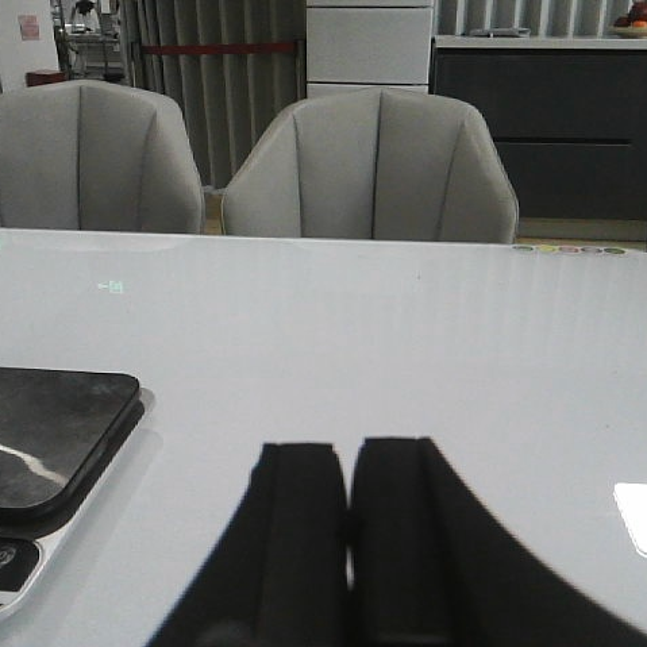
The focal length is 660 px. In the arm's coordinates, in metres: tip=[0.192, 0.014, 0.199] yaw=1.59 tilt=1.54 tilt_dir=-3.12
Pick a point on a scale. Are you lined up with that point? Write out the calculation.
Scale: pixel (20, 432)
Going straight down, the gripper lands at: (349, 490)
Offset right in the picture ≈ -0.196 m
Offset up in the picture ≈ 0.246 m
Picture right, in the arm's axes = (cos(yaw), sin(yaw)) = (cos(1.59), sin(1.59)) = (-0.019, 1.000)
Picture up, in the arm's axes = (-sin(yaw), cos(yaw)) = (-1.000, -0.019)
Move = offset right × picture right + offset up × picture up = -0.196 × (-0.019, 1.000) + 0.246 × (-1.000, -0.019) = (-0.242, -0.201) m
New position = tip + move = (0.192, 0.014) + (-0.242, -0.201) = (-0.050, -0.187) m
Distance to move = √((-0.242)² + (-0.201)²) = 0.315 m
Lined up (within 0.02 m)? 0.315 ≥ 0.02, so no
